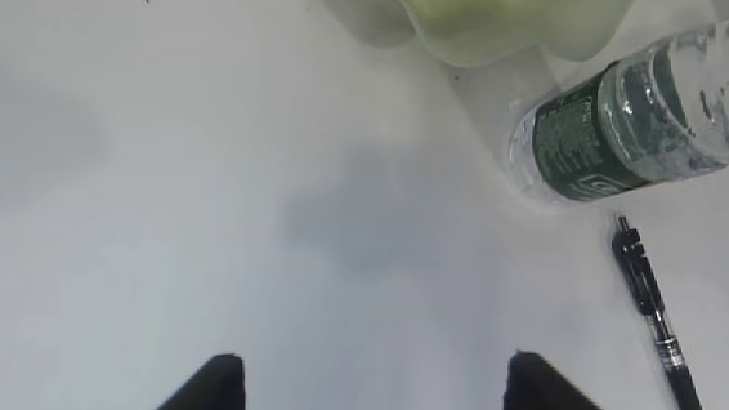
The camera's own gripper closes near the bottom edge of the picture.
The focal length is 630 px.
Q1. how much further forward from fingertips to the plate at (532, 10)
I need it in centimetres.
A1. Something like 27.6 centimetres.

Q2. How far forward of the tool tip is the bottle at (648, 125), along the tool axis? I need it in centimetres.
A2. 16.1 centimetres from the fingertips.

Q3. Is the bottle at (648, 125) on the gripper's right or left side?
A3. Right!

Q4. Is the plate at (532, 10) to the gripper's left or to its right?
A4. Right, as far as I can tell.

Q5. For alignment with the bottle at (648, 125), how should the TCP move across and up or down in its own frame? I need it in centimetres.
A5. It's 11.3 centimetres to the right and 2.0 centimetres up.

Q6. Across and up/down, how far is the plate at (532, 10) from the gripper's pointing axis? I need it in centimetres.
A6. To center the plate at (532, 10) on the tool axis, the gripper moves 8.9 centimetres to the right and 6.1 centimetres up.

